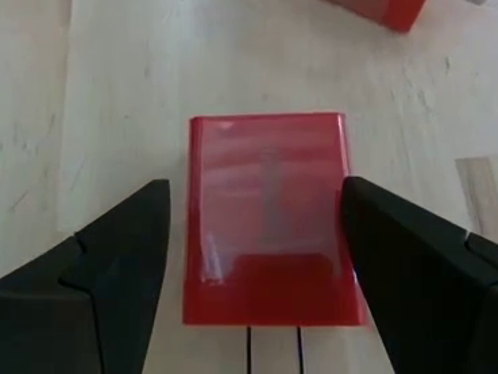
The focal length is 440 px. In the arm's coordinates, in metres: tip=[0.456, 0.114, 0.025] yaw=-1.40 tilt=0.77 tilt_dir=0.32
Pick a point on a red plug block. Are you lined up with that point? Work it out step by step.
Red plug block: pixel (266, 219)
Where the gripper would land if lowered straight down: (271, 216)
Gap right in the picture ~ -0.001 m
Gap up in the picture ~ -0.001 m
Picture right, in the arm's axes = (cos(yaw), sin(yaw)) = (cos(-1.40), sin(-1.40)) = (0.170, -0.985)
Picture up, in the arm's axes = (-sin(yaw), cos(yaw)) = (0.985, 0.170)
Move = gap right * picture right + gap up * picture up = -0.001 * (0.170, -0.985) + (-0.001) * (0.985, 0.170) = (-0.001, 0.001) m
New position = tip + move = (0.456, 0.114) + (-0.001, 0.001) = (0.455, 0.115) m
Length of the move = sqrt((-0.001)**2 + 0.001**2) = 0.001 m
Lined up (within 0.02 m)? 0.001 < 0.02, so yes
